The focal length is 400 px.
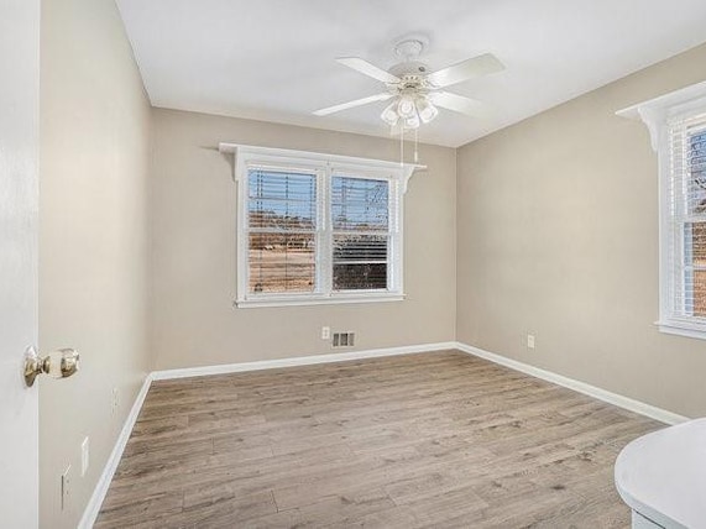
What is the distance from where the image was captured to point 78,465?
1643mm

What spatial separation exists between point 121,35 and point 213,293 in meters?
2.28

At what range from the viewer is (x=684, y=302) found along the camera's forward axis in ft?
8.95

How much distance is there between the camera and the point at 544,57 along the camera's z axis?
2801mm

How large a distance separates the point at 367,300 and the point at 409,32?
9.21ft

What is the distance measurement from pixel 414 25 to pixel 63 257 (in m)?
2.26

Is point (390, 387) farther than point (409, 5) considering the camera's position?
Yes

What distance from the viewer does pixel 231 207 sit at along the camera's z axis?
410 centimetres

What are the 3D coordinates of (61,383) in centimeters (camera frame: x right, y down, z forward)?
(-104, 42, 147)

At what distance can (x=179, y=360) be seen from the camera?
3925 mm

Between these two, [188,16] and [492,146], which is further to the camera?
[492,146]

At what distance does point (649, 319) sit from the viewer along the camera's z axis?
114 inches

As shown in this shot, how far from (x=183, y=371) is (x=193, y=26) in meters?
2.93

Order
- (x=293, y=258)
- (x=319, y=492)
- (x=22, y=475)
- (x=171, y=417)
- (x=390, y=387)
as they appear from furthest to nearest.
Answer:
(x=293, y=258)
(x=390, y=387)
(x=171, y=417)
(x=319, y=492)
(x=22, y=475)

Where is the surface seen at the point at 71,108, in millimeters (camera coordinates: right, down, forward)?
(-1074, -597, 1575)

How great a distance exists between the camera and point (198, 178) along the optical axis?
3.99 metres

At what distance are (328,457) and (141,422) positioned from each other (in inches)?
56.1

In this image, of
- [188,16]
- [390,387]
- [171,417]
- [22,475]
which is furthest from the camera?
[390,387]

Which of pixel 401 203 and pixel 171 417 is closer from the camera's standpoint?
pixel 171 417

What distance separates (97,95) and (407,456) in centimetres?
248

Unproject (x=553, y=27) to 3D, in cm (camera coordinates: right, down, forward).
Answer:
(125, -148, 245)

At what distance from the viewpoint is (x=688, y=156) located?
2.69m

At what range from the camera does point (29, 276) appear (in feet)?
2.64
